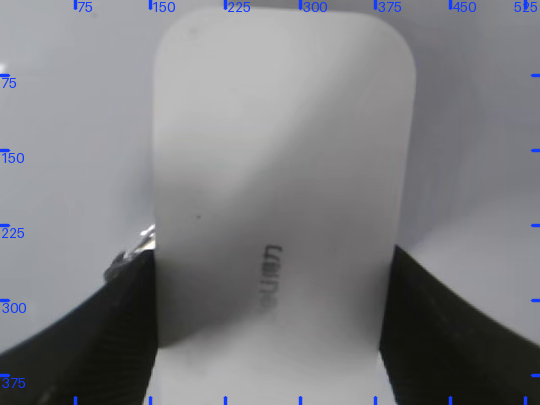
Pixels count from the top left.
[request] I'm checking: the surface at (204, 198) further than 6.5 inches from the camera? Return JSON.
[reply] {"answer": false}
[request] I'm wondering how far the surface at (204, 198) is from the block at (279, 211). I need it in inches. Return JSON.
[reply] {"answer_in": 0.8}
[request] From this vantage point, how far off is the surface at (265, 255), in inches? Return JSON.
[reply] {"answer_in": 4.2}
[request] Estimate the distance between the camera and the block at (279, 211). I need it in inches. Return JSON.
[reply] {"answer_in": 4.1}
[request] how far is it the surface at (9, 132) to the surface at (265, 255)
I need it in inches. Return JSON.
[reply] {"answer_in": 4.1}
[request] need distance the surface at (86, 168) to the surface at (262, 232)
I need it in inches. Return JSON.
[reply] {"answer_in": 3.1}
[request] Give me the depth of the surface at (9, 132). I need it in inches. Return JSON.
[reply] {"answer_in": 5.7}
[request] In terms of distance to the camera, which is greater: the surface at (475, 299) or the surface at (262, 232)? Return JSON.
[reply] {"answer": "surface at (475, 299)"}
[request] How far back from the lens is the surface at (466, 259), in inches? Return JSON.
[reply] {"answer_in": 5.6}
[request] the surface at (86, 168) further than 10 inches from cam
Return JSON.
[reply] {"answer": false}
